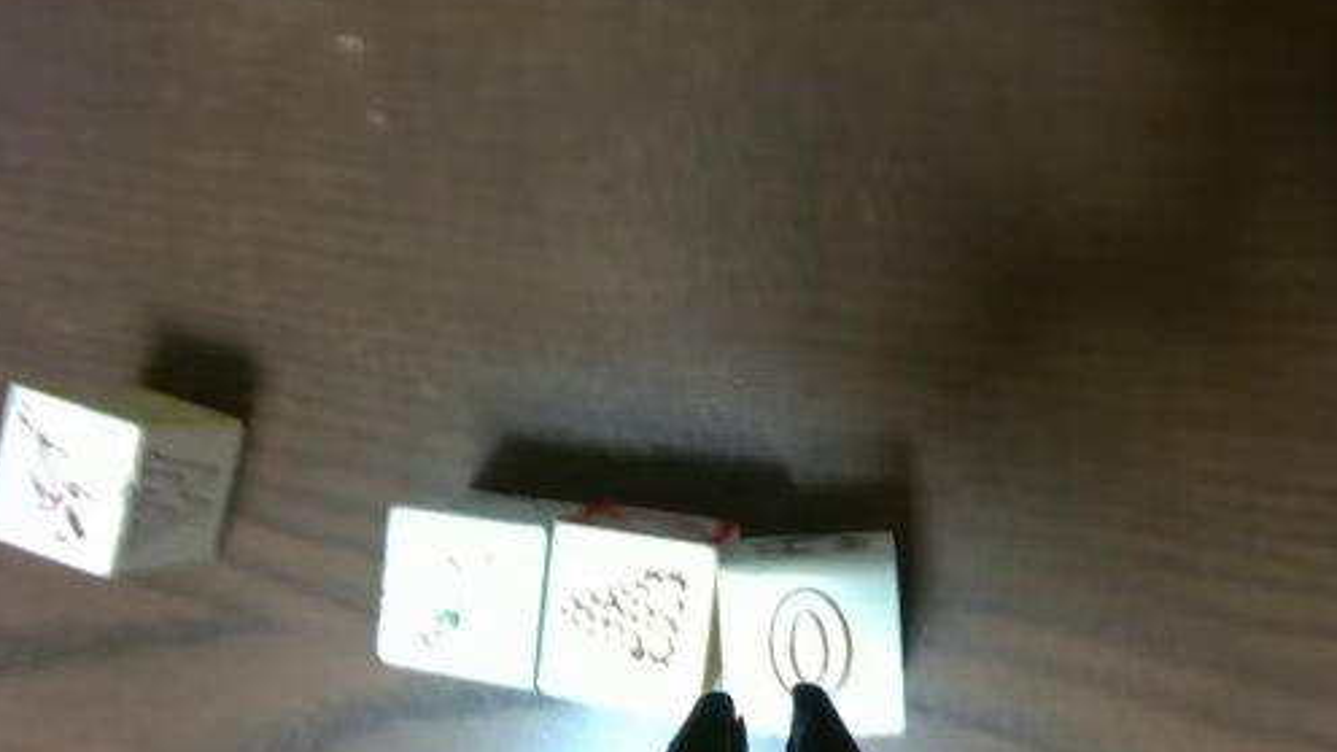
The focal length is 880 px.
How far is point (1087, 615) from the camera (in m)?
0.168
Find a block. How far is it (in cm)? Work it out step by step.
Location: (117, 459)
Edges: (91, 571), (130, 390)
Apparent size = √((130 − 91)² + (571 − 390)²) = 185 px
Physical size ≈ 3.8 cm
Depth = focal length × physical size / apparent size = 880 × 3.8 / 185 = 18.1 cm
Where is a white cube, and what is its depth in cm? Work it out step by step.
Location: (464, 556)
Edges: (386, 570), (543, 596)
Apparent size = √((543 − 386)² + (596 − 570)²) = 159 px
Physical size ≈ 3.0 cm
Depth = focal length × physical size / apparent size = 880 × 3.0 / 159 = 16.6 cm
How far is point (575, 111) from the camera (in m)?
0.180
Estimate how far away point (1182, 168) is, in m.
0.163
